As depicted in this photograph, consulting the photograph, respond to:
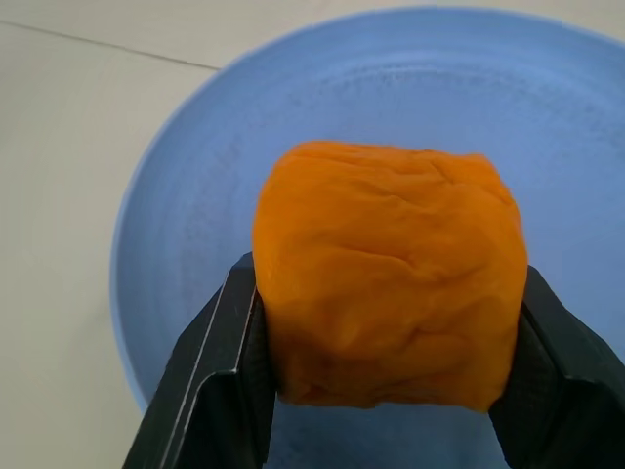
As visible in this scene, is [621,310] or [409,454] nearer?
[409,454]

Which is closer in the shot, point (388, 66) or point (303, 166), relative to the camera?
point (303, 166)

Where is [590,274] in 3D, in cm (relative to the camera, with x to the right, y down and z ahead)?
(8.7, 1.2, 11.8)

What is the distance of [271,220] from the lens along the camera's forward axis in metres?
0.067

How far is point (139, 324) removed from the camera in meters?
0.114

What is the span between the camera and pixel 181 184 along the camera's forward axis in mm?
143

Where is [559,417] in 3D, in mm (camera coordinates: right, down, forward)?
(39, 29, 60)

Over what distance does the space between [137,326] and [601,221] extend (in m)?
0.153

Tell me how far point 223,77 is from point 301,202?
0.367 feet

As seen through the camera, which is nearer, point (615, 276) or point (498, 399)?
point (498, 399)

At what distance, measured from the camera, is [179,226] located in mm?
137

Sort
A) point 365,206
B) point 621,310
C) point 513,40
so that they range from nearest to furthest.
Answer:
point 365,206 < point 621,310 < point 513,40

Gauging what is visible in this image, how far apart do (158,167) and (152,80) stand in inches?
3.79

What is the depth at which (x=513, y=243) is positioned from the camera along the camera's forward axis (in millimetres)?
66

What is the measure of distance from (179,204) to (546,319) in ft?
0.387

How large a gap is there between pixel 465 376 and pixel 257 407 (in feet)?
0.118

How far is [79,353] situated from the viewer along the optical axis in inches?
4.81

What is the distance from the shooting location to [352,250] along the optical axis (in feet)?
0.208

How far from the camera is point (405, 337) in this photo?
63mm

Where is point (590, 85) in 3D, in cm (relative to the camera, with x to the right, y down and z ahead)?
(11.1, -5.9, 15.0)

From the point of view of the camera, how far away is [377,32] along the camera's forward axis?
0.551ft

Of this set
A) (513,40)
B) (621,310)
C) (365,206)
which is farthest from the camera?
(513,40)

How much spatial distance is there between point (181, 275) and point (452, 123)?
121 mm
